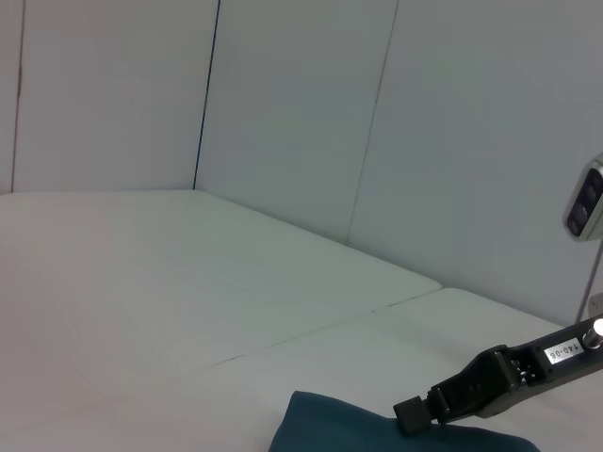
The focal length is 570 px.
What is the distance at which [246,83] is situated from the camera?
1122 mm

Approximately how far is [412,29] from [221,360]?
0.641 meters

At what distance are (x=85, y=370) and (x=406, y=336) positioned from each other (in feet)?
1.155

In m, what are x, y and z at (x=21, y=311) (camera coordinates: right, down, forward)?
(-0.254, 0.075, 0.540)

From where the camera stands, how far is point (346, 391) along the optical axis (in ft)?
1.648

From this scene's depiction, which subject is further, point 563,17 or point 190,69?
point 190,69

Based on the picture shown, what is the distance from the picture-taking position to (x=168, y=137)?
113.2 centimetres

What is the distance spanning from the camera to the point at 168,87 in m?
1.098

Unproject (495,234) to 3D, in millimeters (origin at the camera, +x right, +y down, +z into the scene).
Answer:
(298, 6, 859)

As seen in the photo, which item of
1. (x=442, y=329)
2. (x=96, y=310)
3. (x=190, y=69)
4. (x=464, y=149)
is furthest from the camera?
(x=190, y=69)

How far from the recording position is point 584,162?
0.780 m

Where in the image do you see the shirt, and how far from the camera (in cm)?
(359, 431), 43.0 cm

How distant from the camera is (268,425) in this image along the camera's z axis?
1.417ft

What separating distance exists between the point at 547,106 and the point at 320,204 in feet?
1.334

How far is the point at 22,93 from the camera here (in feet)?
2.921

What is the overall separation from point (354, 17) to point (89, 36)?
1.442 ft

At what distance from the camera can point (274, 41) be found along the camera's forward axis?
1075mm

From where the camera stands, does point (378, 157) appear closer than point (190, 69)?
Yes
